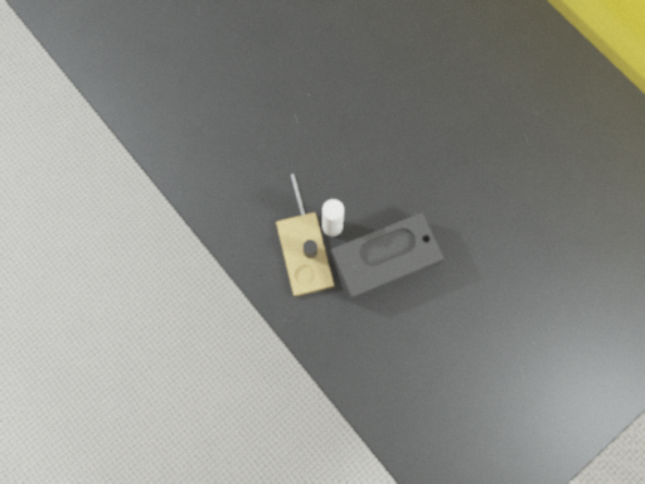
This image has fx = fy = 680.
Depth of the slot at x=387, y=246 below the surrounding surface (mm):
9
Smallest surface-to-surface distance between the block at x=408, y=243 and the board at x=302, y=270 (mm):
6
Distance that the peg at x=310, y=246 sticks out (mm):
31
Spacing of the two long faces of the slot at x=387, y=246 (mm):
36
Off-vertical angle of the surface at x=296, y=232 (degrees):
90
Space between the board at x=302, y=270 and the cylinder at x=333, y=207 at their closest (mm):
5
